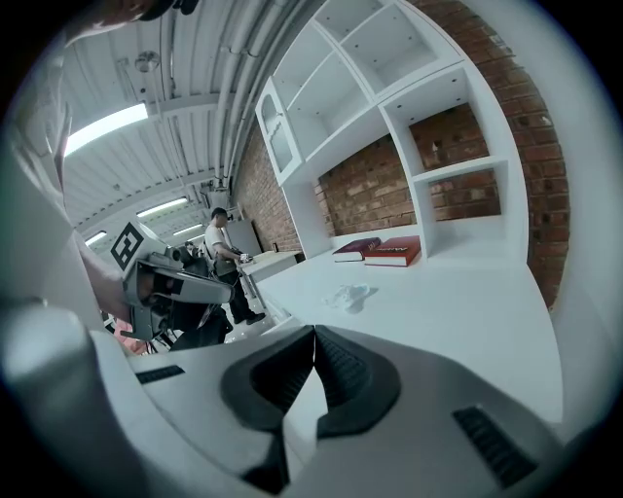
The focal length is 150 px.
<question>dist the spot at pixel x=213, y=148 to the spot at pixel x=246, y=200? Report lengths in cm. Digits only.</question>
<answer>118</answer>
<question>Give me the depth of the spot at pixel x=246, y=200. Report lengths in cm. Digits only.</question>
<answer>264</answer>
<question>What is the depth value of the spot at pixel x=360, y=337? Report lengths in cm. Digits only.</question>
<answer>8</answer>
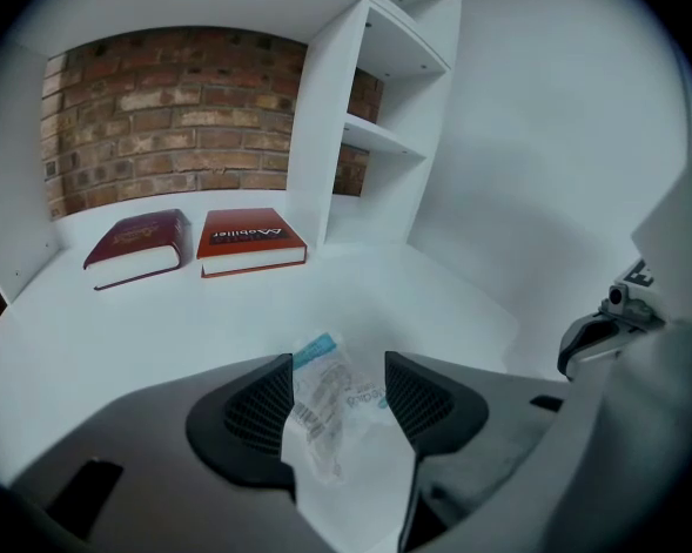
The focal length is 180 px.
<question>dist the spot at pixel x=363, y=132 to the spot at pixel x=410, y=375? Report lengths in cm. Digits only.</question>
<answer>38</answer>
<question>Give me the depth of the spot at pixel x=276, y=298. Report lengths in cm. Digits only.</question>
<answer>23</answer>
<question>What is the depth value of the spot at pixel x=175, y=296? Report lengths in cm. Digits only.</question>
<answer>18</answer>
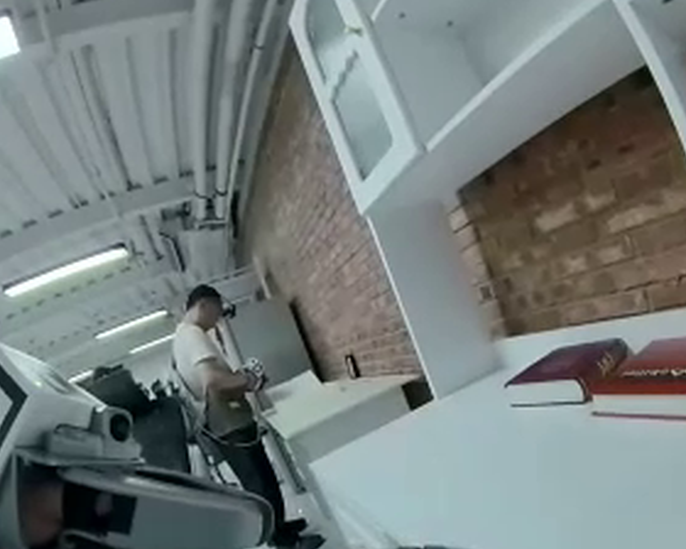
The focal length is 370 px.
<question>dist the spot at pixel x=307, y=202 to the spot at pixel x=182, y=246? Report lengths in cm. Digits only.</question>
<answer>255</answer>
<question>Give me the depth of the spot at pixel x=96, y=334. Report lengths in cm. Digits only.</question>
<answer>401</answer>
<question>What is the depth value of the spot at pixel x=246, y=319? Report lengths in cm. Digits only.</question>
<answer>279</answer>
